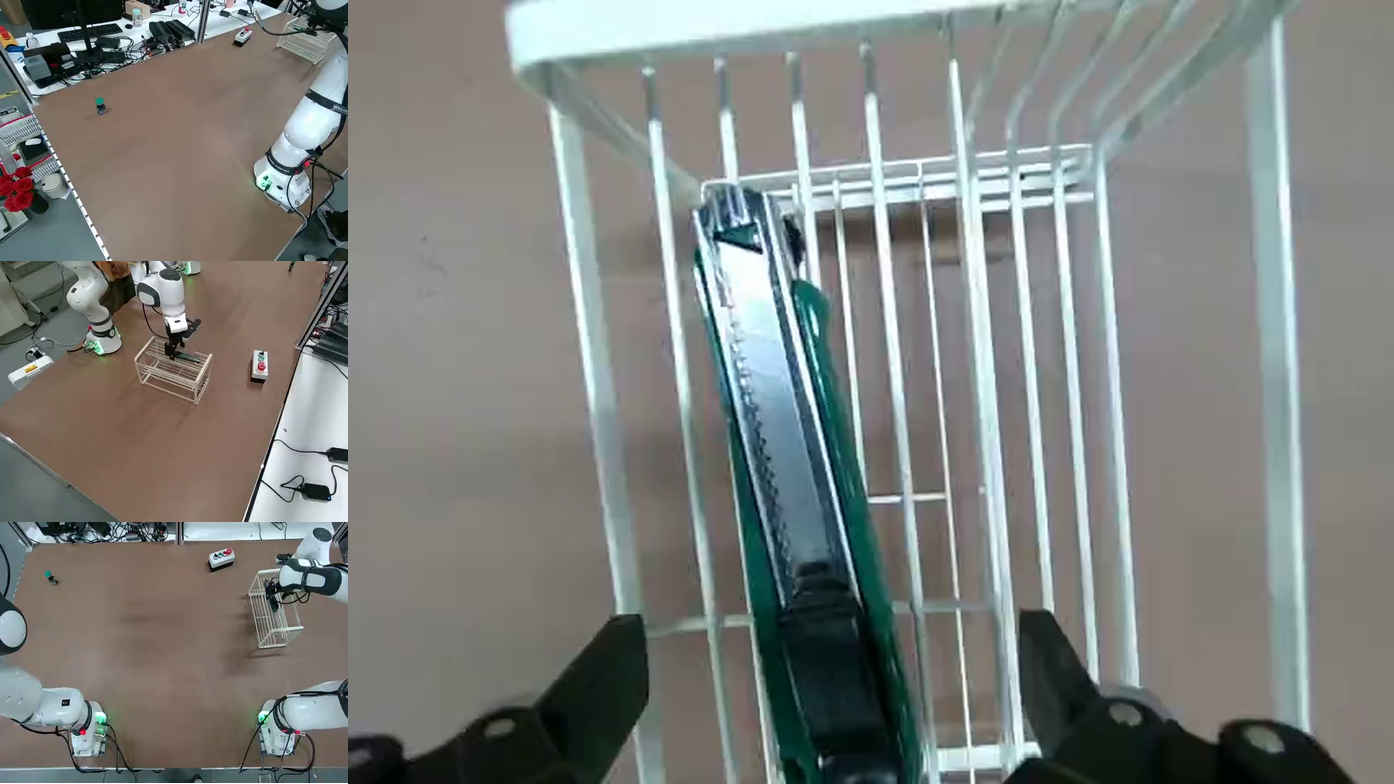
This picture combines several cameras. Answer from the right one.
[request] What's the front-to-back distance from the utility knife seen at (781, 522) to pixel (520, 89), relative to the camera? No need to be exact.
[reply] 15 centimeters
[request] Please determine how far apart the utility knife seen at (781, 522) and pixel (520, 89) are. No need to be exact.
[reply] 28 centimeters
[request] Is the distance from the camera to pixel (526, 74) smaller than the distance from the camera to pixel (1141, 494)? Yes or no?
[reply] Yes
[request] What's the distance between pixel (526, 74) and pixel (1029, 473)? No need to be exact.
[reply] 26 centimeters
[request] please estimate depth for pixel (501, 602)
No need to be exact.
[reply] 32 centimeters
